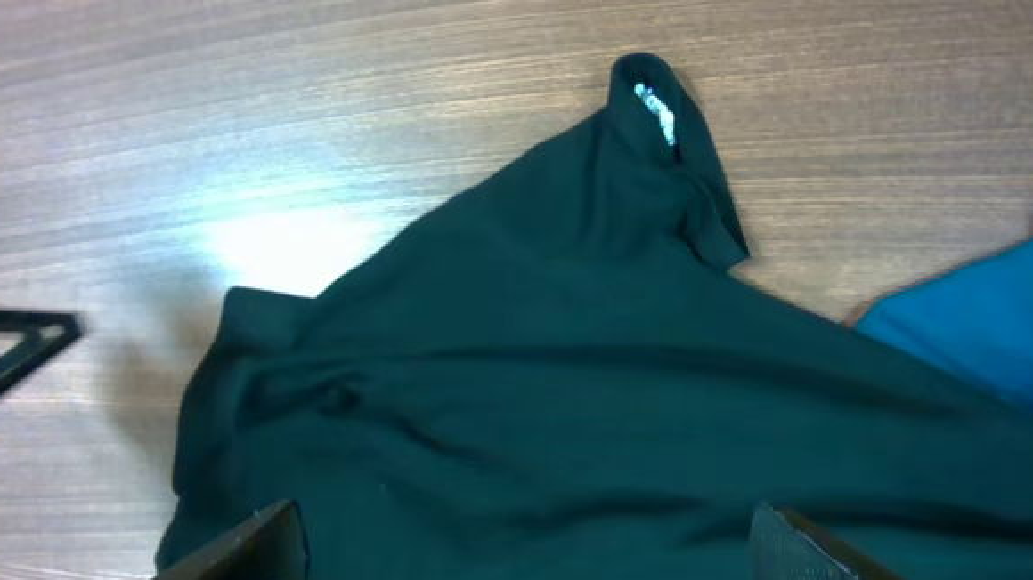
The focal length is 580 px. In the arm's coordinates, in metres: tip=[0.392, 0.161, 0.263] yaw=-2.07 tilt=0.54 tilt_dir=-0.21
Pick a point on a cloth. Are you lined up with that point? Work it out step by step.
Cloth: pixel (531, 410)
Going straight down, the gripper lands at: (613, 410)
Error right in the image ≈ -0.052 m
Error up in the image ≈ -0.001 m
Image right, in the arm's axes = (cos(yaw), sin(yaw)) = (cos(-2.07), sin(-2.07)) = (-0.479, -0.878)
Image up, in the arm's axes = (-sin(yaw), cos(yaw)) = (0.878, -0.479)
Move = error right × image right + error up × image up = -0.052 × (-0.479, -0.878) + (-0.001) × (0.878, -0.479) = (0.024, 0.046) m
Goal = tip + move = (0.392, 0.161) + (0.024, 0.046) = (0.416, 0.207) m
Length of the move = √(0.024² + 0.046²) = 0.052 m
Lined up (within 0.02 m)? 0.052 ≥ 0.02, so no
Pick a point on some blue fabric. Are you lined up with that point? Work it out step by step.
Blue fabric: pixel (1001, 321)
Going straight down, the gripper lands at: (613, 410)
Error right in the image ≈ 0.215 m
Error up in the image ≈ 0.052 m
Image right, in the arm's axes = (cos(yaw), sin(yaw)) = (cos(-2.07), sin(-2.07)) = (-0.479, -0.878)
Image up, in the arm's axes = (-sin(yaw), cos(yaw)) = (0.878, -0.479)
Move = error right × image right + error up × image up = 0.215 × (-0.479, -0.878) + 0.052 × (0.878, -0.479) = (-0.057, -0.214) m
Goal = tip + move = (0.392, 0.161) + (-0.057, -0.214) = (0.335, -0.053) m
Length of the move = √((-0.057)² + (-0.214)²) = 0.221 m
Lined up (within 0.02 m)? 0.221 ≥ 0.02, so no
